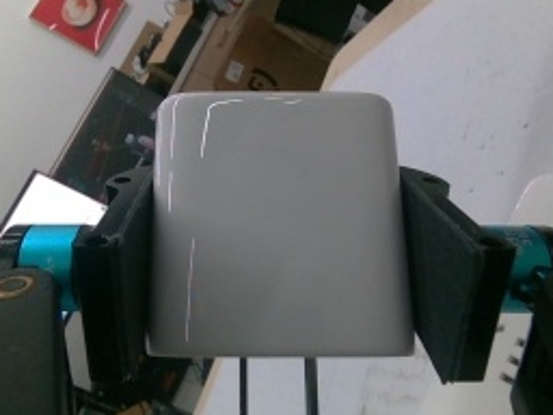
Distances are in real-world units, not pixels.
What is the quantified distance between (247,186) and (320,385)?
0.258 m

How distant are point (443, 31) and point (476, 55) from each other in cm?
7.2

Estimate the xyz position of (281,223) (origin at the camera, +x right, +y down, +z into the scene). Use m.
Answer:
(0.001, 0.003, 0.079)

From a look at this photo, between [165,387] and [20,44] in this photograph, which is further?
[20,44]

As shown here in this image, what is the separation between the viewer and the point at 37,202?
159.2 centimetres

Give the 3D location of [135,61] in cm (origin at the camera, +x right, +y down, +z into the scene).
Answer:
(-96.4, -99.1, 308.6)

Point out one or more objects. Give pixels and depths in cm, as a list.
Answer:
- white USB charger (275, 232): 7.9 cm

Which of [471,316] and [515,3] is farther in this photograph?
[515,3]

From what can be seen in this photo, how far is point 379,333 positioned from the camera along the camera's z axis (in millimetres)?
85

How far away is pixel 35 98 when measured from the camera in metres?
2.888

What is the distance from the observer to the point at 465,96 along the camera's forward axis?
32.0 cm

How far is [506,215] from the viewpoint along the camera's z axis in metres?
0.240

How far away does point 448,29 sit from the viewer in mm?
386

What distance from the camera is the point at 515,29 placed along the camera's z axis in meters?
0.308

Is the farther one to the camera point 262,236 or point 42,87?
point 42,87

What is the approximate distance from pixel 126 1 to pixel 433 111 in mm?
3317

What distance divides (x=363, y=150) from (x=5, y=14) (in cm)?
352.8

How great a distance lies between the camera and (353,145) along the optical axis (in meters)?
0.083
